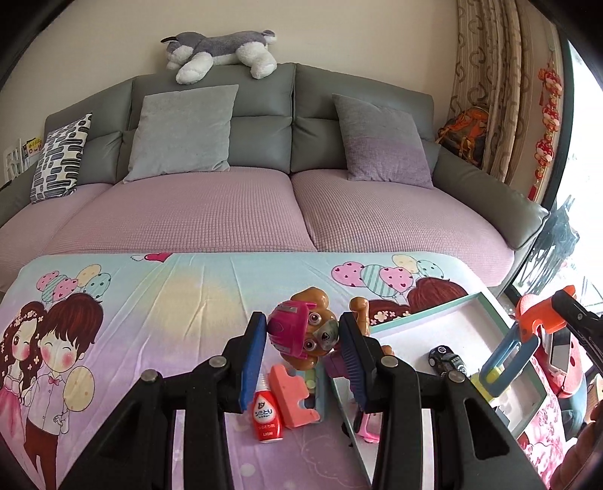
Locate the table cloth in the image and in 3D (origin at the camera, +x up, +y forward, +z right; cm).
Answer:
(151, 287), at (-4.1, 29.3, -22.3)

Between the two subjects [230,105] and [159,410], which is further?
[230,105]

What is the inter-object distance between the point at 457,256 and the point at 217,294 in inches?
23.02

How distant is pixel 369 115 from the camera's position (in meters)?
0.75

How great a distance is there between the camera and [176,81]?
0.65 meters

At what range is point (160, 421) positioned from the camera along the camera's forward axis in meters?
0.05

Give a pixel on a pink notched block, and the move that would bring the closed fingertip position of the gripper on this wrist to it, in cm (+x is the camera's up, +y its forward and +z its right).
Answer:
[292,396], offset (-9.3, 5.9, -0.7)

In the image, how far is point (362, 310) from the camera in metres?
0.14

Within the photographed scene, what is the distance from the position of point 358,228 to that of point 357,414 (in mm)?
403

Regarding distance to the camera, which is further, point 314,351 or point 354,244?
point 354,244

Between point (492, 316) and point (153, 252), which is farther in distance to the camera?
point (153, 252)

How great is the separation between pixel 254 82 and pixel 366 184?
2.071ft

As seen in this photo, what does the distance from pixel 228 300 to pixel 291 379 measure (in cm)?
14.2

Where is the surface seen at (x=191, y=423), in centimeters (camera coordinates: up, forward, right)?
(-4.6, 4.8, -3.1)

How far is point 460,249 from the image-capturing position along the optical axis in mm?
529

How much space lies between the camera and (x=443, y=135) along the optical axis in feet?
3.44

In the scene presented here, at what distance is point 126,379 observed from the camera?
0.18 metres

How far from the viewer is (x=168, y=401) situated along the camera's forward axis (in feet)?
0.20

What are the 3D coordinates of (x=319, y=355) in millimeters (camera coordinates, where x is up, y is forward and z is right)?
(-52, 118, 10)
